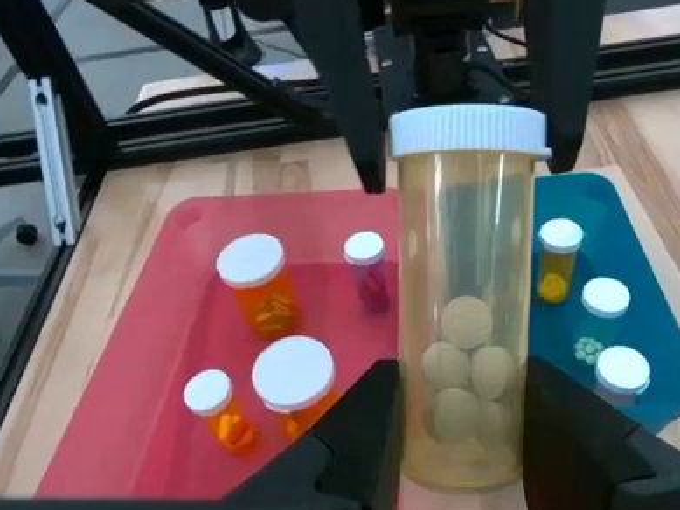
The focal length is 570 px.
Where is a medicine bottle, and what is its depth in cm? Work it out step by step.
Pixel: (254, 257)
Edges: (236, 295), (289, 277)
Span in pixels = sqrt((289 - 236)^2 + (295 - 277)^2) = 56 px
Physical span ≈ 3.9 cm
Depth = focal length * physical span / span in pixels = 570 * 3.9 / 56 = 39.7 cm
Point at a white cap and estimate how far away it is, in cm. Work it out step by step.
Pixel: (458, 126)
Edges: (390, 130), (546, 132)
Span in pixels = sqrt((546 - 390)^2 + (132 - 130)^2) = 156 px
Physical span ≈ 2.6 cm
Depth = focal length * physical span / span in pixels = 570 * 2.6 / 156 = 9.5 cm
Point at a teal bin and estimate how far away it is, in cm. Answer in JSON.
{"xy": [575, 196], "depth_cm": 41.8}
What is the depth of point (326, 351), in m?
0.325
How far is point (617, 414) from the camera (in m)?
0.078
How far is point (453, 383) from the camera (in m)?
0.095
